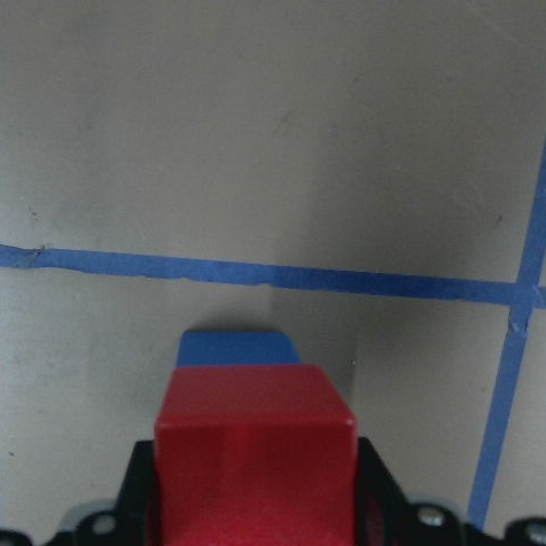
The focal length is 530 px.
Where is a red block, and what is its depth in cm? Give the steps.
Pixel: (256, 442)
Opposite edges: (156, 457), (356, 457)
Size in pixels = 356 - 156 = 200 px
True size ~ 5.1 cm
Depth = focal length * true size / size in pixels = 530 * 5.1 / 200 = 13.5 cm
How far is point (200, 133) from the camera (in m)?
0.220
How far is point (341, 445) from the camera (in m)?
0.135
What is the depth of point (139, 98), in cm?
21.7
